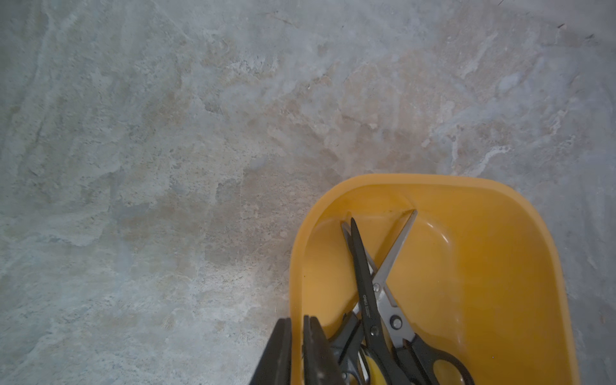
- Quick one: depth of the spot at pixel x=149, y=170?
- Approx. 158 mm
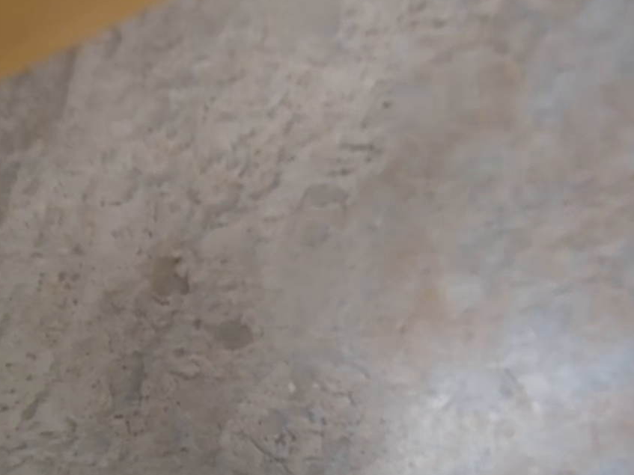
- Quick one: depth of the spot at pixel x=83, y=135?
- Approx. 70 mm
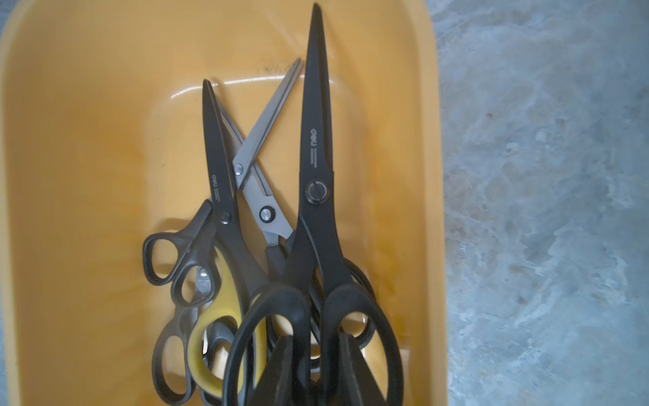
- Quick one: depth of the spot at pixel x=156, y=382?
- Approx. 147 mm
